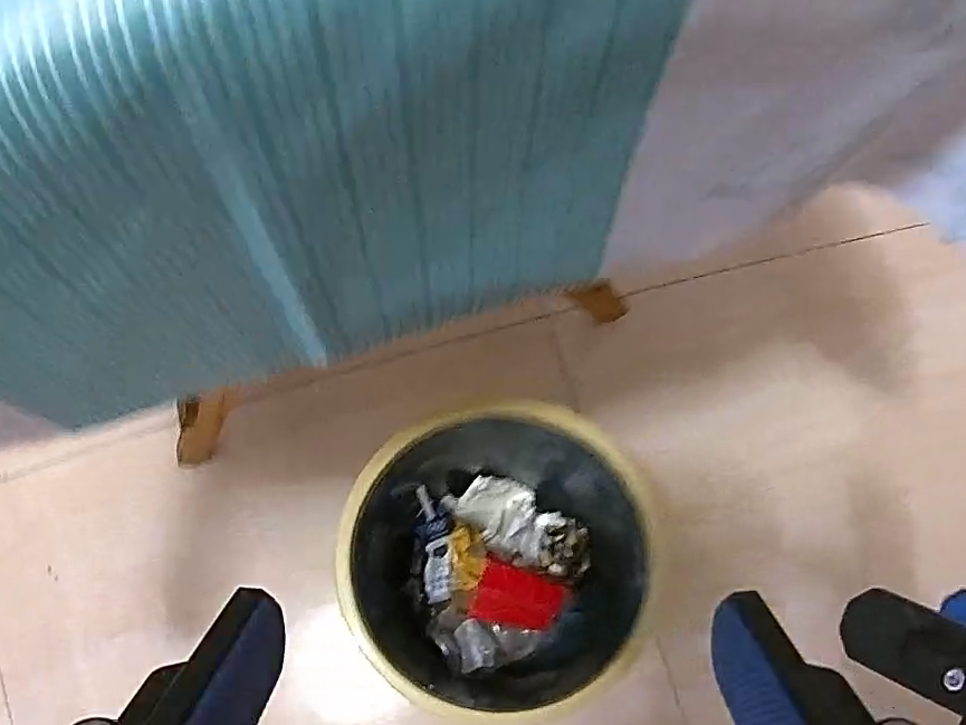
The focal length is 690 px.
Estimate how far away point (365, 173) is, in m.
0.170
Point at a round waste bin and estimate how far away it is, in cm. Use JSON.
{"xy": [541, 445], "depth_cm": 60.3}
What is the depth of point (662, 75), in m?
0.165
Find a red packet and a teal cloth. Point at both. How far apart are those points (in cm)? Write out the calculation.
Red packet: at (509, 595), depth ≈ 64.2 cm
Teal cloth: at (255, 56), depth ≈ 12.4 cm
Difference across the image ≈ 25.4 cm
Depth difference = 64.2 − 12.4 = 51.8 cm
Distance = √(difference across the image² + depth difference²) = √(25.4² + 51.8²) = 57.7 cm
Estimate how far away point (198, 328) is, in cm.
21.6
